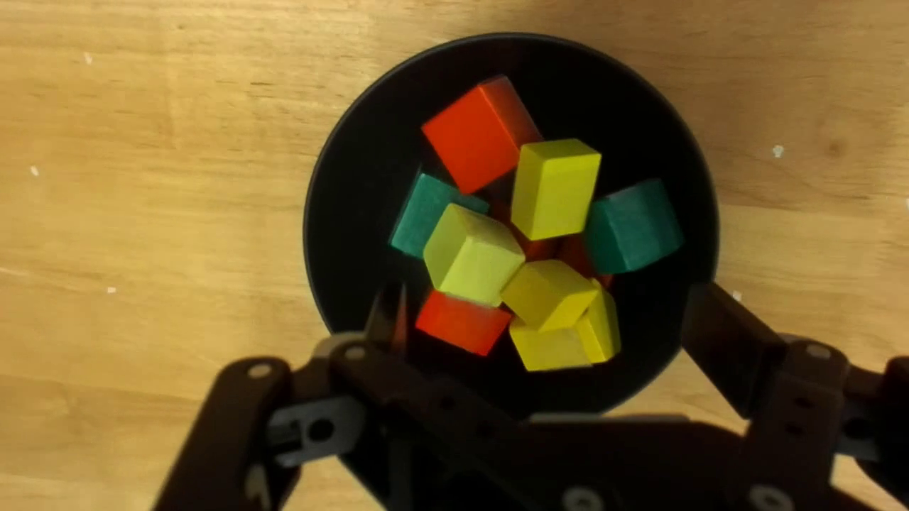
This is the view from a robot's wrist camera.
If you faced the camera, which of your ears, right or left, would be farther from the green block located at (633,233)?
right
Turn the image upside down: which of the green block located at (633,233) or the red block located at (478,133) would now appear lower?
the red block
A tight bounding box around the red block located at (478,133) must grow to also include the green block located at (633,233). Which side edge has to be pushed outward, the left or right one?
right
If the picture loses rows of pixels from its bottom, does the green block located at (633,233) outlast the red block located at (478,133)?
no
